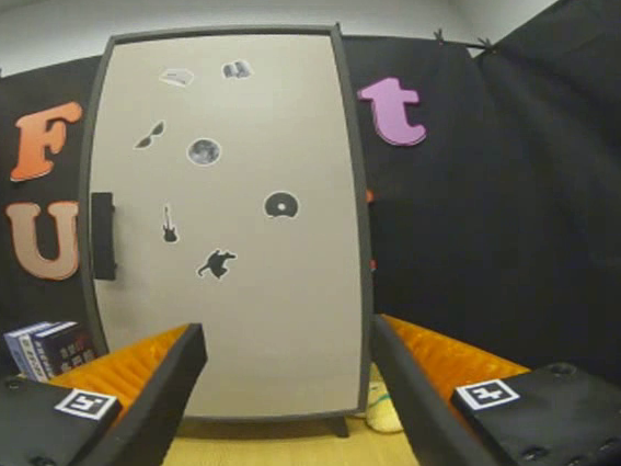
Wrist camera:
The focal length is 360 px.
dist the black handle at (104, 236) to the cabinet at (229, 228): 17 centimetres
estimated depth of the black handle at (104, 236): 41 centimetres
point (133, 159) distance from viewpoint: 44 centimetres
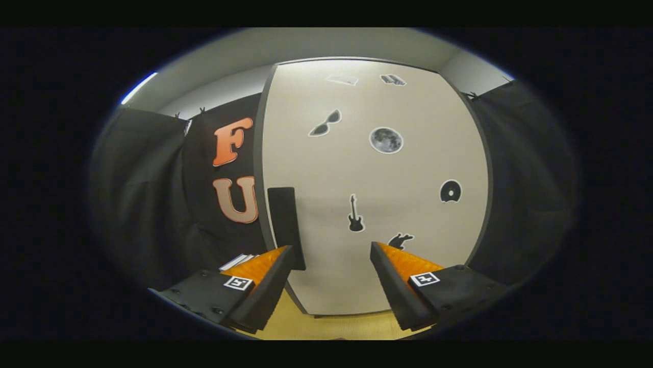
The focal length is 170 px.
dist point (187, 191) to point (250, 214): 55 centimetres
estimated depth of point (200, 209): 86 centimetres
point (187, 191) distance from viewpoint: 83 centimetres
